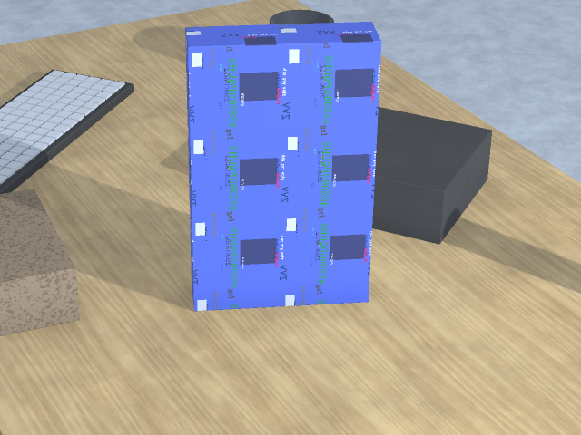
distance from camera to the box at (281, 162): 1.4m.
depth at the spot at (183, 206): 1.6m.
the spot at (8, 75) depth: 2.0m.
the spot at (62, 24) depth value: 4.2m.
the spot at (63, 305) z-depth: 1.4m.
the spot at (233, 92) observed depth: 1.3m.
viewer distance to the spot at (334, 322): 1.4m.
